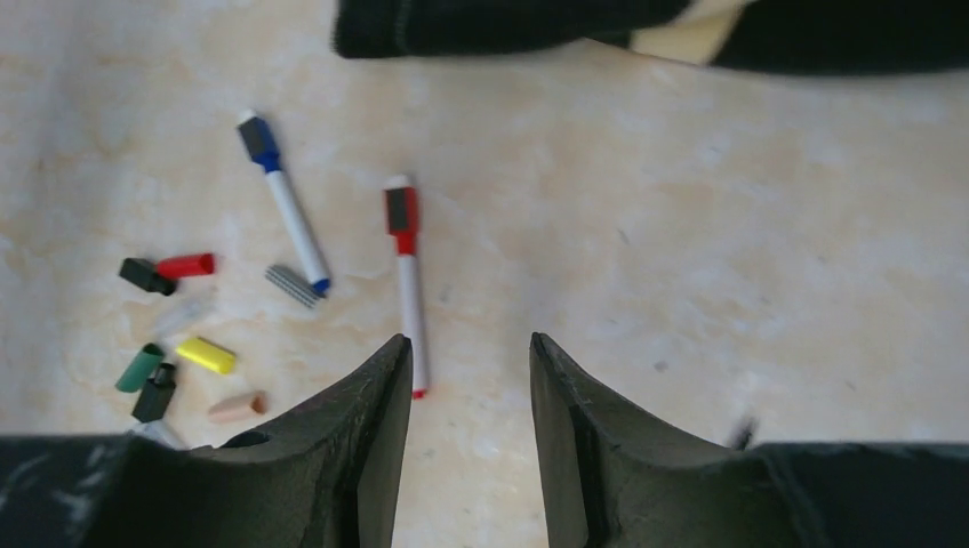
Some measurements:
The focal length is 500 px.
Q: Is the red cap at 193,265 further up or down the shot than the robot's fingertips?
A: up
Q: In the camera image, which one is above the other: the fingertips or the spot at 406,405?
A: the fingertips
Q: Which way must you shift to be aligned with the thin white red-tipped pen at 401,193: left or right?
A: left
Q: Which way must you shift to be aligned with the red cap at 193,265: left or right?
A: left
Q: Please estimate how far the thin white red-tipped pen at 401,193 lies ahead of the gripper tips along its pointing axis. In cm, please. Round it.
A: 11 centimeters
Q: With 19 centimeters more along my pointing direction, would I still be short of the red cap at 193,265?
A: nope
